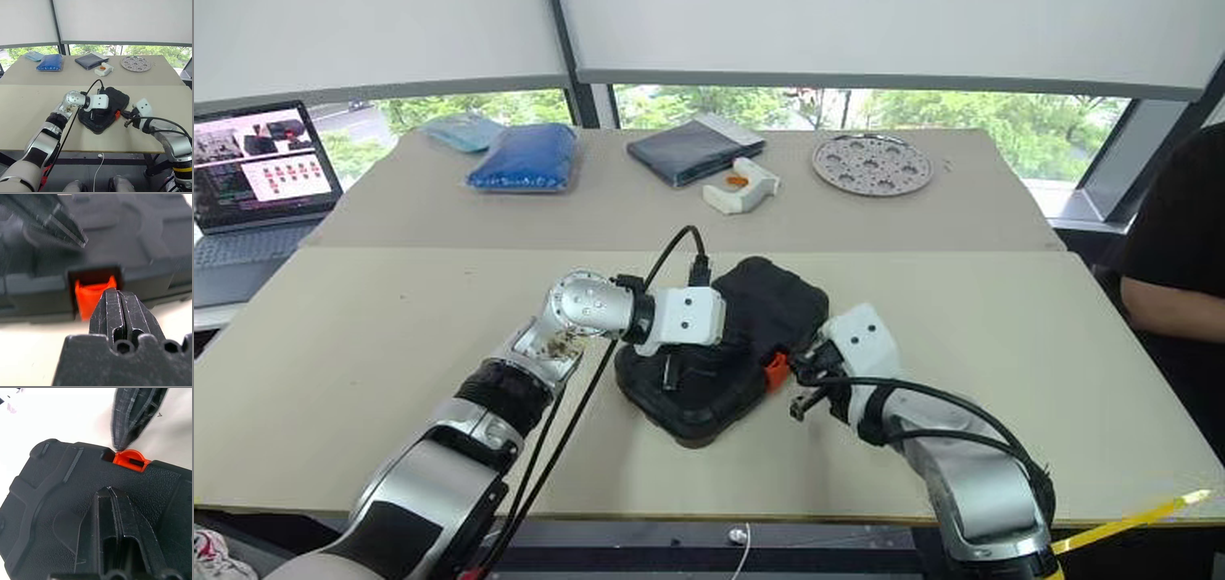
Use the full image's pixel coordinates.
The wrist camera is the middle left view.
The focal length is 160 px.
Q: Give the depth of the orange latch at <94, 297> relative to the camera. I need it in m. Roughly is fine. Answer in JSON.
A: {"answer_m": 0.11}
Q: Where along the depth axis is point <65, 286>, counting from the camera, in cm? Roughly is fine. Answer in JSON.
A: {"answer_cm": 11}
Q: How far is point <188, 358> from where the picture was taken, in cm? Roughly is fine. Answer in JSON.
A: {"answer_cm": 5}
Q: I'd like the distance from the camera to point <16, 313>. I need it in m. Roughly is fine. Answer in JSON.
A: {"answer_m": 0.13}
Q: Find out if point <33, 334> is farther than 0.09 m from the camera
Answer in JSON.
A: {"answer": true}
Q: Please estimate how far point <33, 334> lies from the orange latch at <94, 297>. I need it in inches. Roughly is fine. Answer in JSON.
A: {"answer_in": 3}
